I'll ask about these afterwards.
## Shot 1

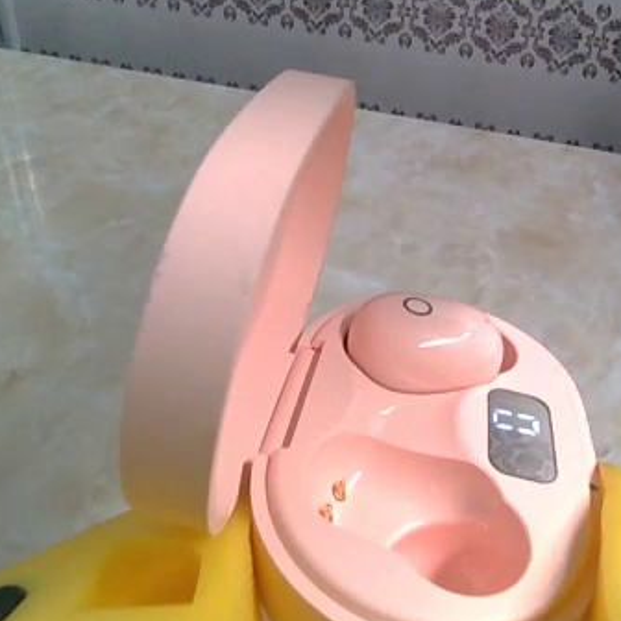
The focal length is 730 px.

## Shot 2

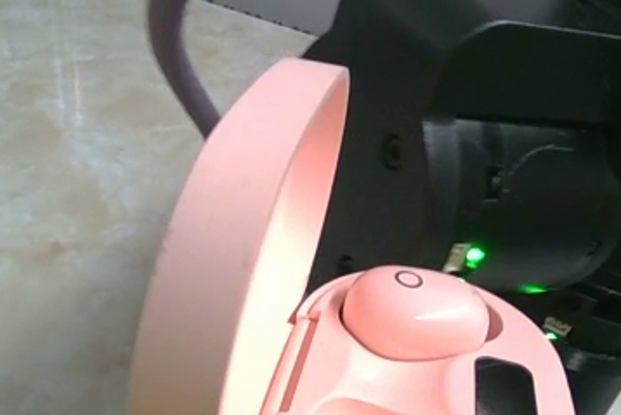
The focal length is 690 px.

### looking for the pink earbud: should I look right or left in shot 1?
Right.

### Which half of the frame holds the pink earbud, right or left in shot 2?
Right.

